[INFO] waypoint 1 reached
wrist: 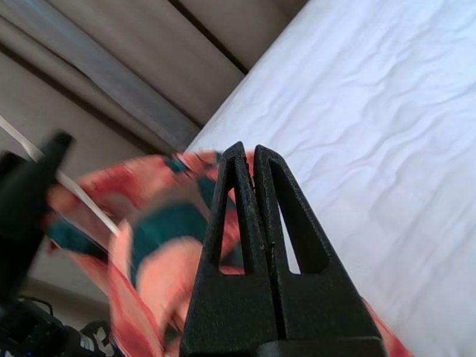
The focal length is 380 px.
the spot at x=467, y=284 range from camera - 44 centimetres
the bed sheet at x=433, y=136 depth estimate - 54 centimetres
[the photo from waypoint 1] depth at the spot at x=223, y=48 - 136 centimetres
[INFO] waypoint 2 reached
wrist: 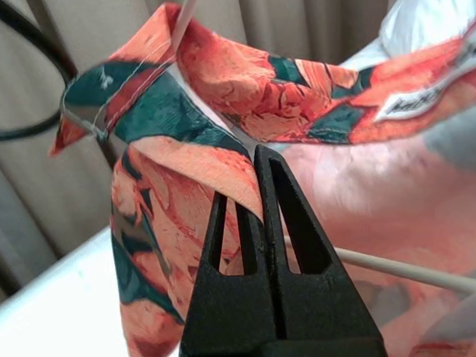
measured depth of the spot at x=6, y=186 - 96 centimetres
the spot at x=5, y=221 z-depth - 98 centimetres
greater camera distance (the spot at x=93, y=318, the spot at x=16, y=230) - The spot at x=16, y=230
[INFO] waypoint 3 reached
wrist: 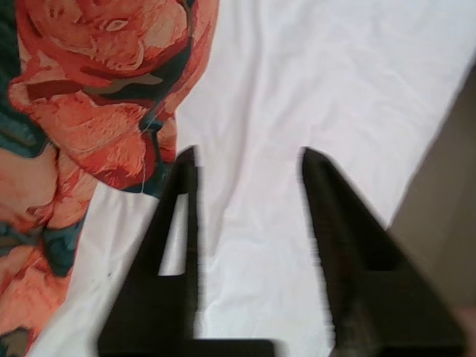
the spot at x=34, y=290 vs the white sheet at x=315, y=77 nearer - The spot at x=34, y=290
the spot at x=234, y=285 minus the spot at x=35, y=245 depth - 9 centimetres
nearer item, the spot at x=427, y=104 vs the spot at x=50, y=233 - The spot at x=50, y=233
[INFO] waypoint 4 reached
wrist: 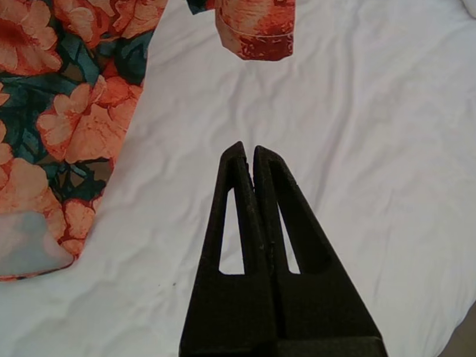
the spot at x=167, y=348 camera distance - 44 centimetres
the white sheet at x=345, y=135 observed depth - 58 centimetres
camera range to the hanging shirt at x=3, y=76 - 40 centimetres
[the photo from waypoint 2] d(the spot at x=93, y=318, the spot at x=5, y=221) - 59 centimetres
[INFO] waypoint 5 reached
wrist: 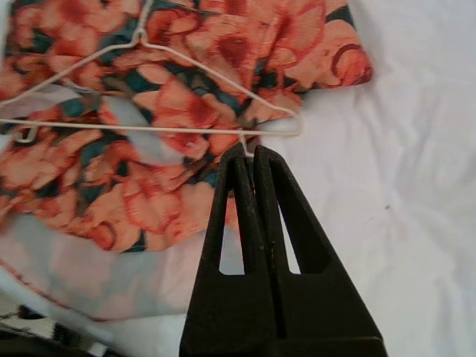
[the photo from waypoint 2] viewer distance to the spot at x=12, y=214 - 99 centimetres
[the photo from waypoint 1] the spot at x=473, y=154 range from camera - 49 centimetres
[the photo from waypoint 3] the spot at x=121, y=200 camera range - 45 centimetres
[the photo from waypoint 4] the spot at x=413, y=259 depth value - 55 centimetres
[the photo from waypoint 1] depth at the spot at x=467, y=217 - 47 centimetres
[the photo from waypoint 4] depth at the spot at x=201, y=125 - 53 centimetres
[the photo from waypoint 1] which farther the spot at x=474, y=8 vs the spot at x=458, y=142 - The spot at x=474, y=8
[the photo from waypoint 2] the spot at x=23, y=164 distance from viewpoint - 98 centimetres
